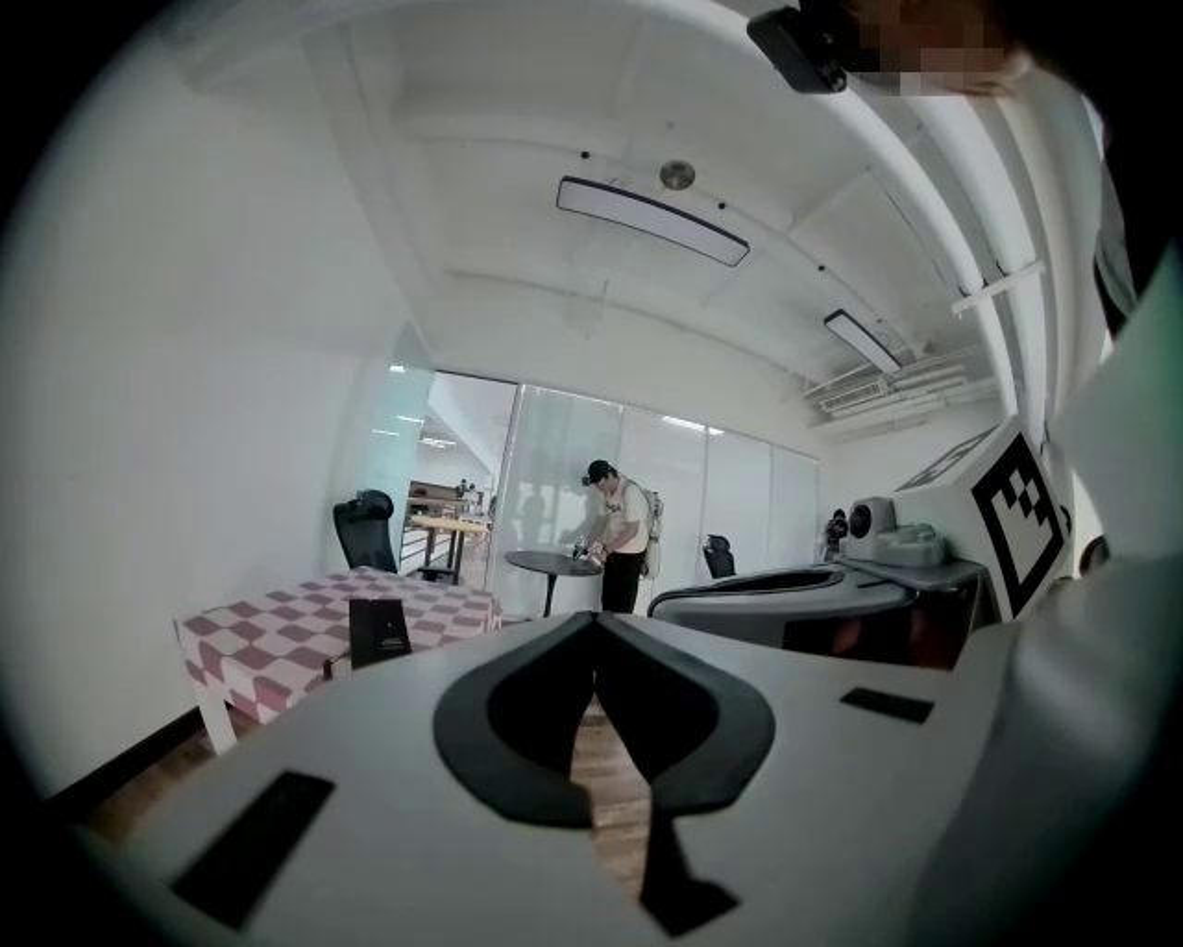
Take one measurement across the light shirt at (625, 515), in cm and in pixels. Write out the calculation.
Real size ≈ 37.4 cm
Edge pixels: (601, 515), (647, 515)
Size in pixels = 647 - 601 = 46 px
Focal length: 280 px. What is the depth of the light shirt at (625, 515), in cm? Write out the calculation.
Distance = focal length · real size / size in pixels = 280 · 37.4 / 46 = 227.7 cm
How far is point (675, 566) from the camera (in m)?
2.878
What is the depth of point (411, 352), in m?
2.038
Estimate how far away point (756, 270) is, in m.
2.004
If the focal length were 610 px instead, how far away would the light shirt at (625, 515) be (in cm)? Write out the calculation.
Distance = focal length · real size / size in pixels = 610 · 37.4 / 46 = 496.0 cm
